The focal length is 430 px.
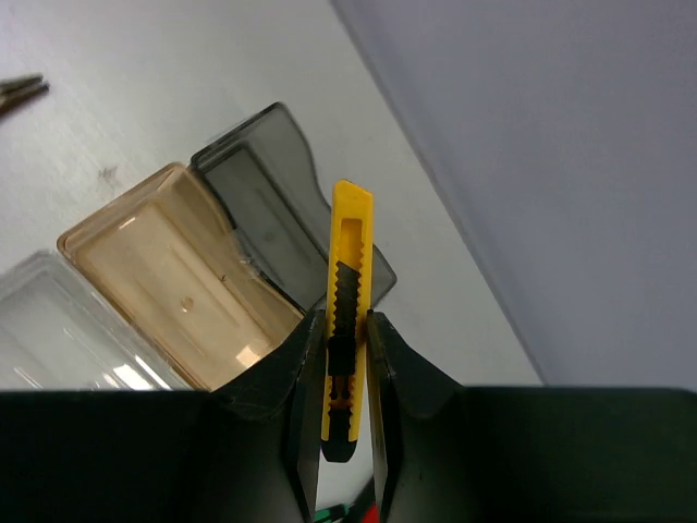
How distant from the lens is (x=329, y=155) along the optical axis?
1.265 feet

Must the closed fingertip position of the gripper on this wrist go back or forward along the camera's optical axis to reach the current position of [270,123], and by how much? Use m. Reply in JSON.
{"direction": "forward", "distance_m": 0.133}

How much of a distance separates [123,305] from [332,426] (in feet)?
0.69

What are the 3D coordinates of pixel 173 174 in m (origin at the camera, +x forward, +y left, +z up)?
(0.253, 0.101, 0.050)

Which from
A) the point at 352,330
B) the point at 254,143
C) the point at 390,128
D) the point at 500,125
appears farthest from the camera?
the point at 390,128

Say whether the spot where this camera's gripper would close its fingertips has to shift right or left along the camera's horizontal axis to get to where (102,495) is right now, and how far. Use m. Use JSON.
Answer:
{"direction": "left", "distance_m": 0.017}

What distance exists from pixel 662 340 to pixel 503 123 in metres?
0.27

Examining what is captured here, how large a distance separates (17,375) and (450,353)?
1.222 feet

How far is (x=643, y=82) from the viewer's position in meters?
0.30

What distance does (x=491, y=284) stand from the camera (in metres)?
0.51

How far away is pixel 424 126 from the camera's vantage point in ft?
1.48

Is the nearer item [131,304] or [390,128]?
[131,304]

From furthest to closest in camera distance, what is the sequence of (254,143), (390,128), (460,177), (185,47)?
(460,177) → (390,128) → (185,47) → (254,143)

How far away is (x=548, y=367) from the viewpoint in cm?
55.9

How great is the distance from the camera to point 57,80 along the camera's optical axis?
268 mm

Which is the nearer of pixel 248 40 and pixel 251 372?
pixel 251 372

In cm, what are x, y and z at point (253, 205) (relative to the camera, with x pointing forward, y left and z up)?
(33.6, 7.2, 4.2)

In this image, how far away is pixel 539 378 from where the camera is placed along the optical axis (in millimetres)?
555

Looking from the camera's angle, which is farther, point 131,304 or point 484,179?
point 484,179

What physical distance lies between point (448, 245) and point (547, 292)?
129 millimetres

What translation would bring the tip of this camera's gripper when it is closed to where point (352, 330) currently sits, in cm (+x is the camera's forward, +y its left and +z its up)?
(-1.5, -0.2, -0.1)

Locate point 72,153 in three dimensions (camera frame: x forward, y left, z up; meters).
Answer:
(0.271, 0.174, 0.068)

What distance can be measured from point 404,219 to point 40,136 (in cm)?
30.3

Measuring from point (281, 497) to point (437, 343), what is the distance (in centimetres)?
40.1

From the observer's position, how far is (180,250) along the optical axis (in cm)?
30.5

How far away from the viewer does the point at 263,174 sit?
0.34 meters

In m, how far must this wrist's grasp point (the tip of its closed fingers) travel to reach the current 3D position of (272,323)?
0.20
